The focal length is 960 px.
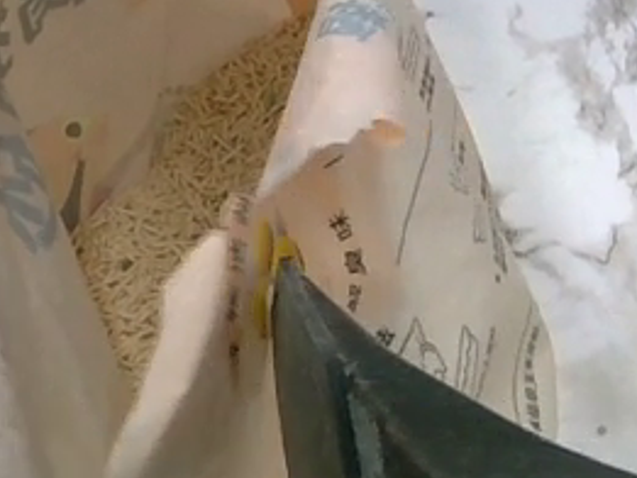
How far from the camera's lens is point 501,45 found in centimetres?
43.3

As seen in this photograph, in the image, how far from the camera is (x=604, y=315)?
13.32 inches

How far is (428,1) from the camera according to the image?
0.461 metres

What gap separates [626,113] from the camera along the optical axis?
395 millimetres

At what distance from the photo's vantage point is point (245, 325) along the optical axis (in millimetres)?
141

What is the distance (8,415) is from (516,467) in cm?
7.1

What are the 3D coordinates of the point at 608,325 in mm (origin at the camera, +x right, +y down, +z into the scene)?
(94, 28, 336)

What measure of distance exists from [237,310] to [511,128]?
281 millimetres

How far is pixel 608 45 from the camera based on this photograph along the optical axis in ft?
1.383

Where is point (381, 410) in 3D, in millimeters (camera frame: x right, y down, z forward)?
(6, 16, 95)

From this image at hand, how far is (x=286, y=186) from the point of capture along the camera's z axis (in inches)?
5.75

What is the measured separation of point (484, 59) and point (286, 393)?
0.315 metres

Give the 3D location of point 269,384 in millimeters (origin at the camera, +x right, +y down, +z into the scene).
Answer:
(-8, 22, 151)

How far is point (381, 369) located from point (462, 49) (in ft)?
1.135

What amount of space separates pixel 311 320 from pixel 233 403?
0.024 m

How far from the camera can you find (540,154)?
388 millimetres

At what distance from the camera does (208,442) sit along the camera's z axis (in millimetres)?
137
